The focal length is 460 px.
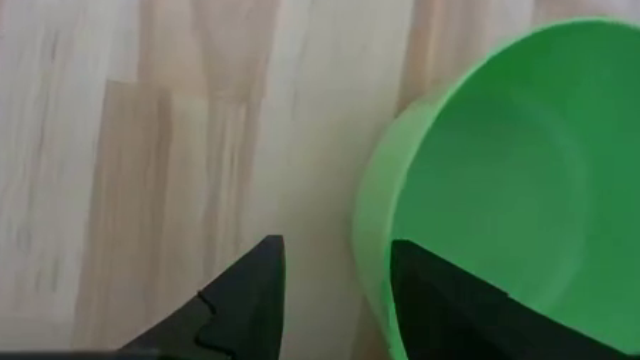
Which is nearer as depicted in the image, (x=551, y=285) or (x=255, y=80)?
(x=255, y=80)

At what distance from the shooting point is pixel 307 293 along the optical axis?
5.58 inches

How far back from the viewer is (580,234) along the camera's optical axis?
0.172 meters

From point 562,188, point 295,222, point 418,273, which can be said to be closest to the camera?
point 418,273

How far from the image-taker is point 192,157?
12.3cm

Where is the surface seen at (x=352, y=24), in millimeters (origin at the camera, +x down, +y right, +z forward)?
(-46, 9, 137)

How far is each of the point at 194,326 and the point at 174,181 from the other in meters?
0.065

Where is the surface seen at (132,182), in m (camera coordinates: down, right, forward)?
(0.001, -0.049, 0.118)

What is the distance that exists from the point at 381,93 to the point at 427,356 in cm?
8.3

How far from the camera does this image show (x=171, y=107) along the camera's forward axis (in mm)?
120

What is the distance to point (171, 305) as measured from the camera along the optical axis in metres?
0.126

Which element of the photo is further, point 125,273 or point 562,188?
point 562,188

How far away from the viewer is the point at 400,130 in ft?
0.431

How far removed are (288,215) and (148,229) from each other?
39mm

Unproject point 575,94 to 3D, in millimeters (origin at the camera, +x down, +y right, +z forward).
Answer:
(-27, 82, 151)

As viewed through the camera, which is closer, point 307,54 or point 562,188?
point 307,54

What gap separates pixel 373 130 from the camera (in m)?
0.144

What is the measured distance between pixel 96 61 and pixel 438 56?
102 mm

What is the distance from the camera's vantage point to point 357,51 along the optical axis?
138 millimetres

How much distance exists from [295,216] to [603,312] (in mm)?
113

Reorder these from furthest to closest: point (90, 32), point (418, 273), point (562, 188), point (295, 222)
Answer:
1. point (562, 188)
2. point (295, 222)
3. point (90, 32)
4. point (418, 273)

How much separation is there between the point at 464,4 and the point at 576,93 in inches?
1.80

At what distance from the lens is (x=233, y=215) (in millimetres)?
130
